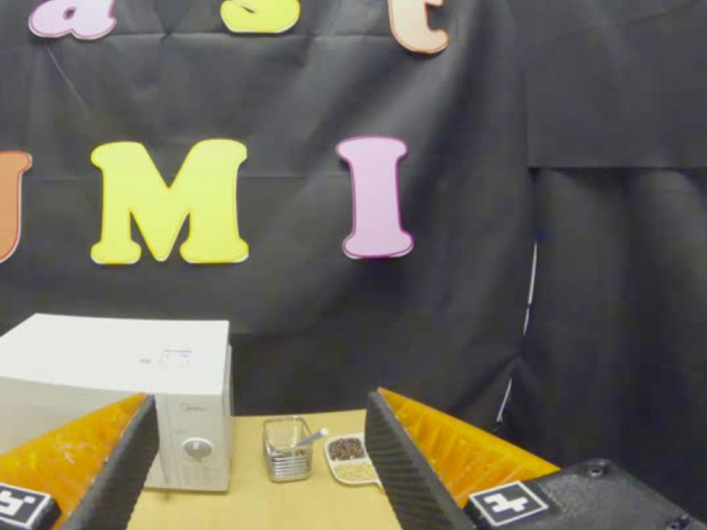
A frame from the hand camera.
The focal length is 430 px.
From the metal basket at pixel 288,449, how far is the spot at 394,50 (inches)?
40.0 in
Give me the depth of the spot at 367,521. (in inches)
20.9 in
From where this photo was taken, how far away is the metal basket at pixel 288,449 (inches)?
25.5 in
Is the distance from the camera to the spot at 58,42 smaller than the distance from the camera to the spot at 140,513? Answer yes or no.
no
What's the distance from my viewpoint to the spot at 338,233 (inches)?
37.1 in
What distance is the microwave oven at pixel 106,384 from the camera at (inches)?
18.7 in
depth check: the spot at 166,427 vs the spot at 394,50, which is farther
the spot at 394,50
